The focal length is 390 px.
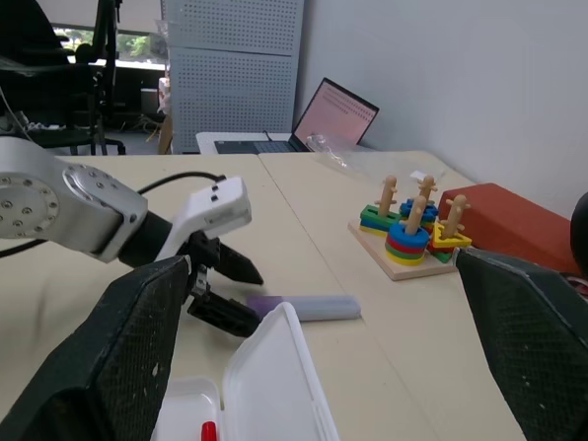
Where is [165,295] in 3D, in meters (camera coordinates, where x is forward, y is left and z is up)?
(0.085, 0.028, -0.016)

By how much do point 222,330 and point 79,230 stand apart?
0.14 m

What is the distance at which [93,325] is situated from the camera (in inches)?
2.59

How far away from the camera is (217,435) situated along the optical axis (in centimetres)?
26.6

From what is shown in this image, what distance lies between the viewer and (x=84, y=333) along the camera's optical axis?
6.4 centimetres

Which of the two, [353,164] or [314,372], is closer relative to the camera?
[314,372]

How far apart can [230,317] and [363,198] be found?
388 mm

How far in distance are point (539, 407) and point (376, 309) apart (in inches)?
13.84

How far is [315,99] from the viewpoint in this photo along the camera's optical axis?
4.225 ft

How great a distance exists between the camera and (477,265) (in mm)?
93

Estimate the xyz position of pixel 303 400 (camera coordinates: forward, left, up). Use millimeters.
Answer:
(213, -5, -99)

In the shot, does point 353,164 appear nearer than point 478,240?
No

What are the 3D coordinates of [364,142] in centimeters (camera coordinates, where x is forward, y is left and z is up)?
(119.2, -21.5, 23.7)

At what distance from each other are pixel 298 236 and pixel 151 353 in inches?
17.61

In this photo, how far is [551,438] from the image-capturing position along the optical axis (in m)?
0.07

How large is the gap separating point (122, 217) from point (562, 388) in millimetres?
283

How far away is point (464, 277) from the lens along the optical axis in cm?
10.1

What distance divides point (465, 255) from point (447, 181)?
2.380 feet

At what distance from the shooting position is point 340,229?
0.55 metres

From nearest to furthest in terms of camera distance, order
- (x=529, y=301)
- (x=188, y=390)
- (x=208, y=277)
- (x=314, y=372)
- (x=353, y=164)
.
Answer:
(x=529, y=301), (x=314, y=372), (x=188, y=390), (x=208, y=277), (x=353, y=164)

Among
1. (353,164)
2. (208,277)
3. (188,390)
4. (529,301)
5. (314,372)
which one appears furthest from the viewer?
(353,164)

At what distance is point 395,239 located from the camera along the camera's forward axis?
1.566 feet

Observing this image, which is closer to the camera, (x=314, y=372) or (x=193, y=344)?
(x=314, y=372)
